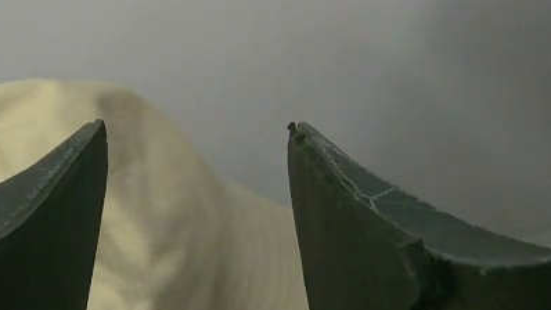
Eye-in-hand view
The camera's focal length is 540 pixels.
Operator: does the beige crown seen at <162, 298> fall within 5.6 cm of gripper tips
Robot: No
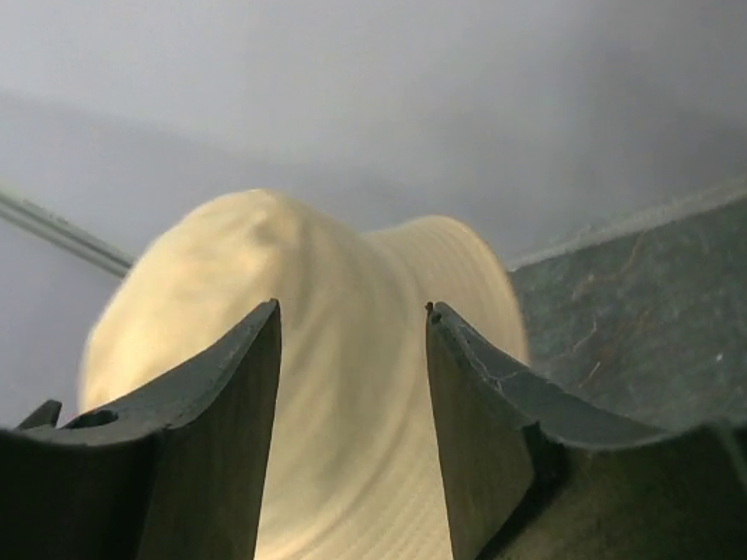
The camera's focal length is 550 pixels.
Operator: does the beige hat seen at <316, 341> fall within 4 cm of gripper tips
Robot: No
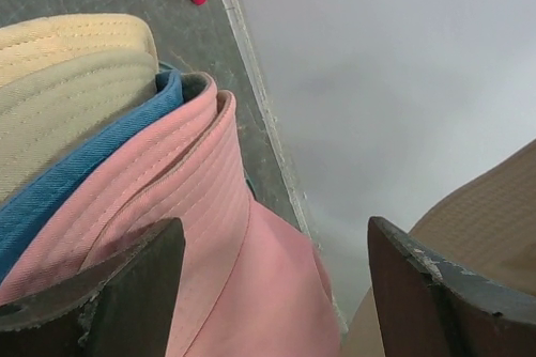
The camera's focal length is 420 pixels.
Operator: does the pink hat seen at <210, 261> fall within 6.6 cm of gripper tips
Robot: Yes
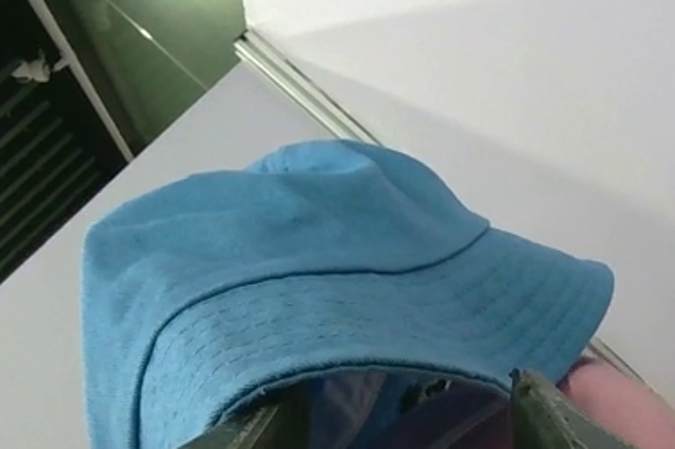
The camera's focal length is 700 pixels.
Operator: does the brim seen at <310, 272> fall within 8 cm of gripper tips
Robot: Yes
